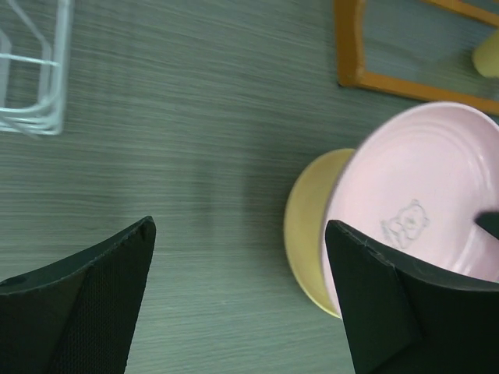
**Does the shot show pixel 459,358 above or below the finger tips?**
In the shot, pixel 459,358 is below the finger tips.

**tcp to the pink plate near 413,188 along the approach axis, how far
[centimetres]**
8.1 centimetres ahead.

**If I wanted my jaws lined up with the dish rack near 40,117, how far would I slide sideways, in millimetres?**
Estimate: 185 millimetres to the left.

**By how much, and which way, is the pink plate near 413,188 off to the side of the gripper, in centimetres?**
Just about 14.2 centimetres to the right.

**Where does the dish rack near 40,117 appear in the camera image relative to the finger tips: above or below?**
The dish rack near 40,117 appears above the finger tips in the camera image.

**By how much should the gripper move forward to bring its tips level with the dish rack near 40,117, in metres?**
Around 0.145 metres forward.

